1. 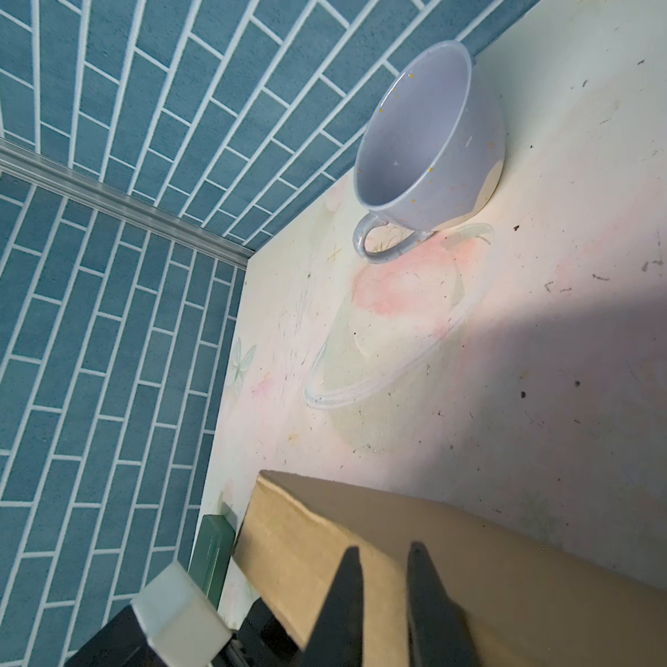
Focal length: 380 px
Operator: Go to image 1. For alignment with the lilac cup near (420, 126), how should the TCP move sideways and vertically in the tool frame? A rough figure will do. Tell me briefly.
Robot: Adjust 38 mm to the right and 103 mm up.
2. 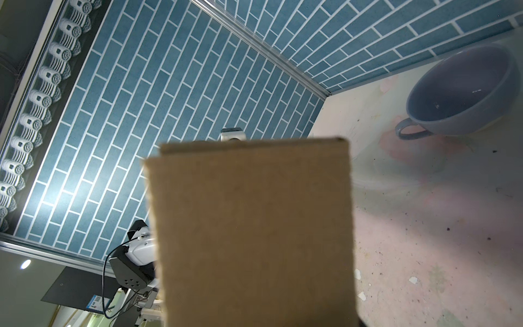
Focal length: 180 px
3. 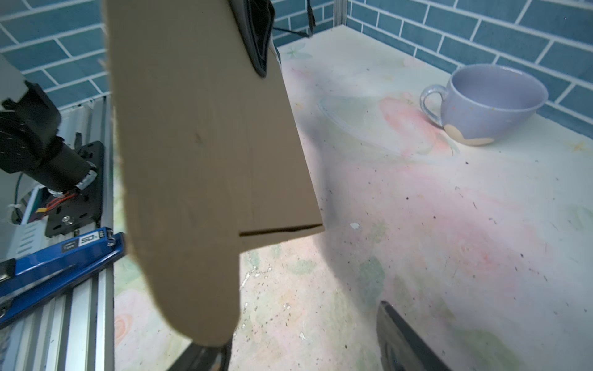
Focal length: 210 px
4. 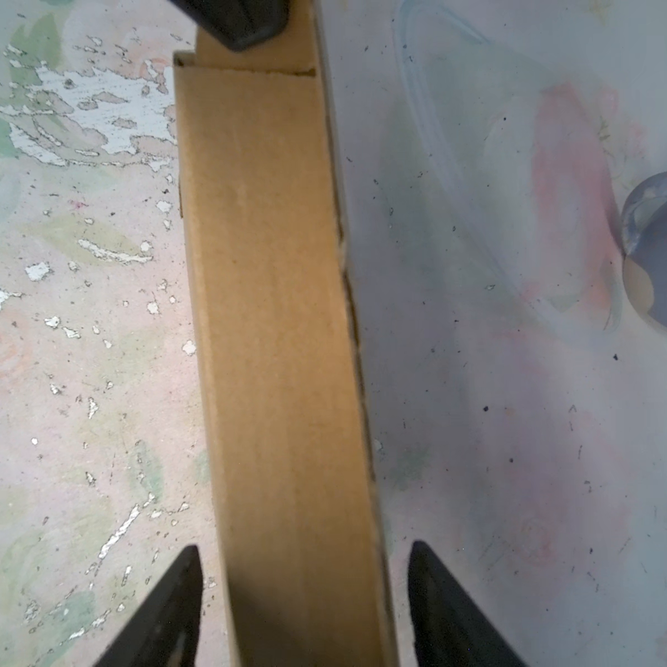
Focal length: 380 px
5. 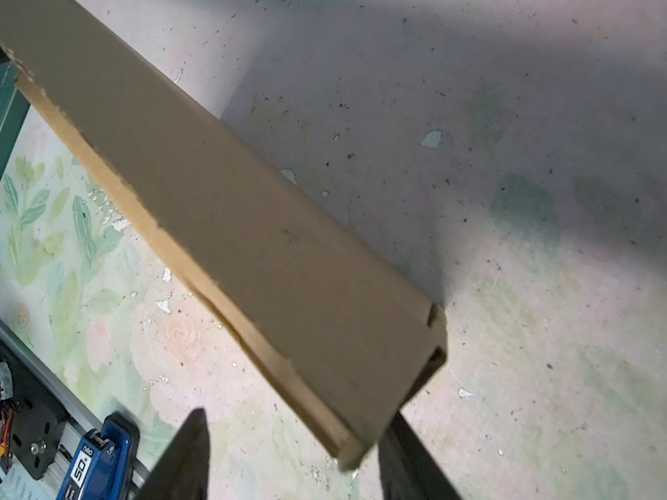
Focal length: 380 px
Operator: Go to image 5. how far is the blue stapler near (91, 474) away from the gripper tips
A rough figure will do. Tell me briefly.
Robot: Around 284 mm, I'd say.
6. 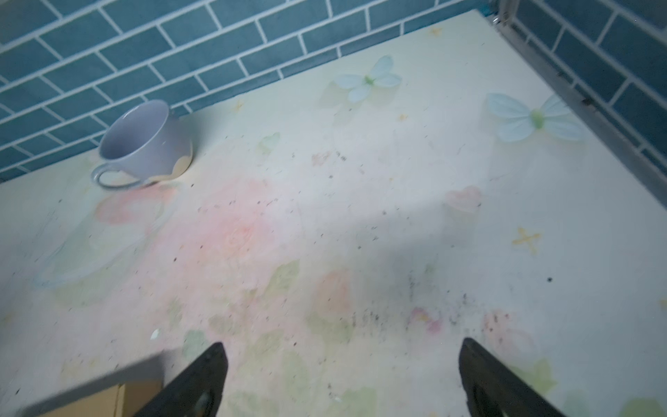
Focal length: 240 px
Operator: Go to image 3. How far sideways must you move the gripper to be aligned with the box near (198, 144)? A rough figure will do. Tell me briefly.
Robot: About 40 mm to the left.
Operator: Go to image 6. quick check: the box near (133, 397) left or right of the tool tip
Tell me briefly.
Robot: Left for the box near (133, 397).
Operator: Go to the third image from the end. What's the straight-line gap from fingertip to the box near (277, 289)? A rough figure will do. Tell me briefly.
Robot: It's 64 mm.
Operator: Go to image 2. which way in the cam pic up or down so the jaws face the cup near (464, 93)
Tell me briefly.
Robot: That's a move up.
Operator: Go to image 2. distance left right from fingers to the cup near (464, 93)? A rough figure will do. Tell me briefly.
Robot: Roughly 339 mm to the right.
